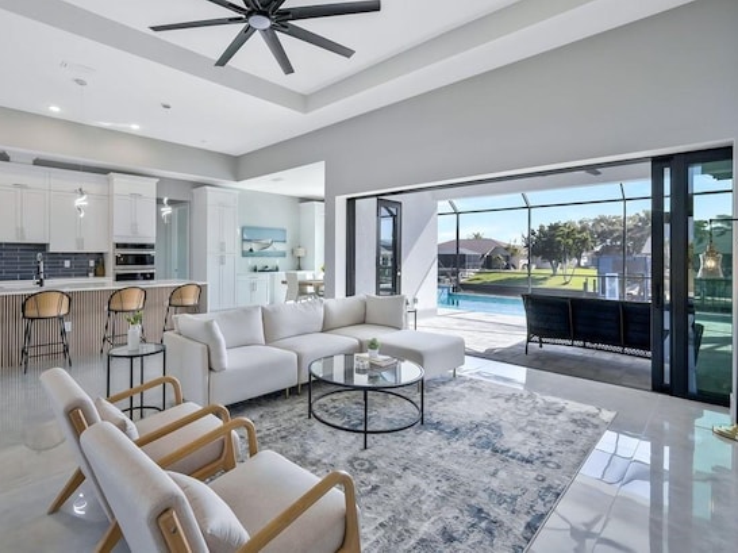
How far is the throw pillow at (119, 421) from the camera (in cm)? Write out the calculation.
Endpoints: (94, 402), (139, 437)
True size ~ 26.1 cm
Size in the image = sqrt((139 - 94)**2 + (437 - 402)**2) = 57 px
Focal length ~ 400 px
Depth = focal length * true size / size in the image = 400 * 26.1 / 57 = 183.2 cm
